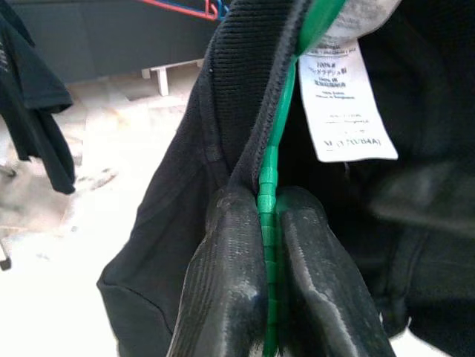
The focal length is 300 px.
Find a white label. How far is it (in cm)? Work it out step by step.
Pixel: (345, 123)
Opposite edges: (319, 48), (358, 159)
Size in pixels = √((358 - 319)² + (159 - 48)²) = 118 px
True size ≈ 4.8 cm
Depth = focal length · true size / size in pixels = 300 · 4.8 / 118 = 12.2 cm
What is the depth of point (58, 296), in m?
0.84
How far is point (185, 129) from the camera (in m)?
0.12
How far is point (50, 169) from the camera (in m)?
0.91
